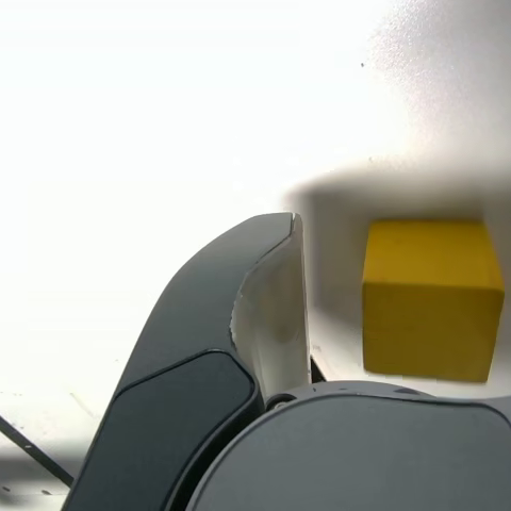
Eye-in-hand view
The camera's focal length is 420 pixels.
Is the yellow cube located at x=431, y=284 narrow enough to fit in the gripper, which opens to 0.02 metres? Format: JSON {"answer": false}
To place the yellow cube located at x=431, y=284 at the horizontal centre of the image, should we move it left or right? Format: JSON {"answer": "left"}
